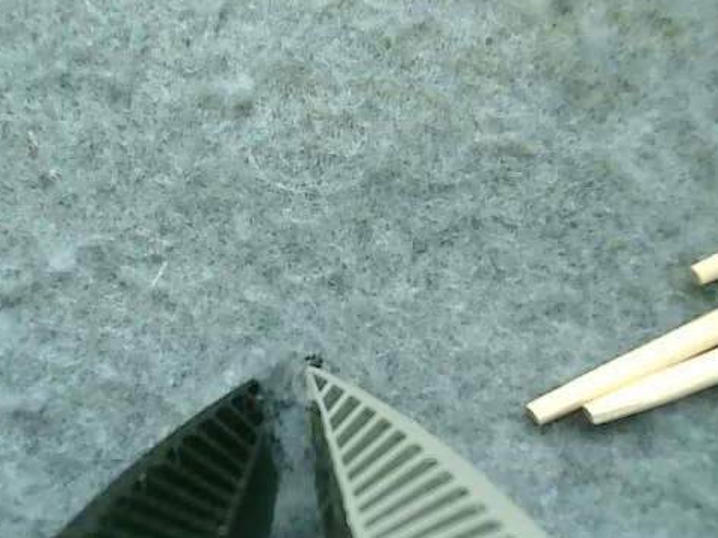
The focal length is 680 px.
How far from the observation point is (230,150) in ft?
0.450

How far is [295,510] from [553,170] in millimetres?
83

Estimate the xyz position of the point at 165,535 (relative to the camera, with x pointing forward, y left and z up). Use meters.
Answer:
(0.087, 0.025, -0.034)

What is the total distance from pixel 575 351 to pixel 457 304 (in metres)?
0.024

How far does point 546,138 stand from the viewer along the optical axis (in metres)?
0.135

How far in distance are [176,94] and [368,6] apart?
0.140 feet

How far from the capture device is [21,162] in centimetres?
13.8

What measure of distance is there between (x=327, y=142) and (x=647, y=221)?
64 millimetres

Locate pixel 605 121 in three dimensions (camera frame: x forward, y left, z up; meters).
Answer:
(0.135, -0.048, 0.028)

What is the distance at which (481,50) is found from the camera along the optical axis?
137 millimetres

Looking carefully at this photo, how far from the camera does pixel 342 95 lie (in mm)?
137

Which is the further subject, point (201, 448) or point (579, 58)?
point (579, 58)

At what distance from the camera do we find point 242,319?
134mm

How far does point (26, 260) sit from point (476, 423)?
96mm

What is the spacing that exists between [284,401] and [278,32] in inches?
2.92

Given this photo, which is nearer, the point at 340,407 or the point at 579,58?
the point at 340,407

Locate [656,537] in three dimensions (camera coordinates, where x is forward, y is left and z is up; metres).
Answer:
(0.129, -0.055, -0.050)

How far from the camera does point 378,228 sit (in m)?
0.135

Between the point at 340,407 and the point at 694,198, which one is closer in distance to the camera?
the point at 340,407

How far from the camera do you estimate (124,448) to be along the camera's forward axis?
0.133 metres

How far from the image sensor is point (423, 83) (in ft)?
0.450
